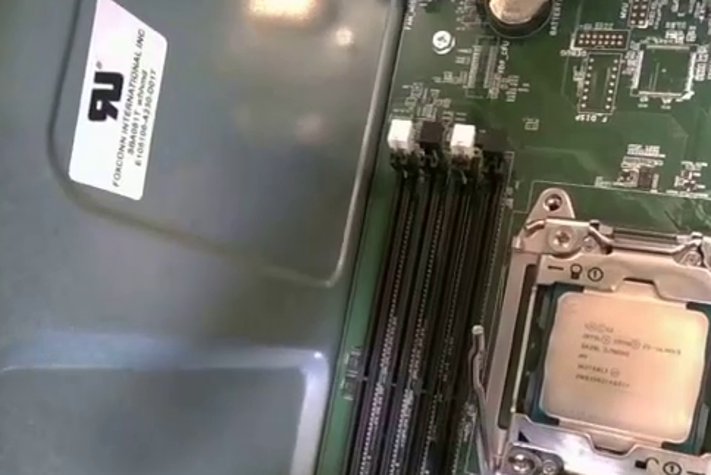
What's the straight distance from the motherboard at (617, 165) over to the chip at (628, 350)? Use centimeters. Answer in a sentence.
The distance of the motherboard at (617, 165) from the chip at (628, 350) is about 5.8 centimetres.
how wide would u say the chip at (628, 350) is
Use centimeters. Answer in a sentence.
Edge to edge, the chip at (628, 350) spans 4.4 centimetres.
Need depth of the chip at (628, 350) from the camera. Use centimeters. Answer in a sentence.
Looking through the camera, the chip at (628, 350) is about 16.7 centimetres away.
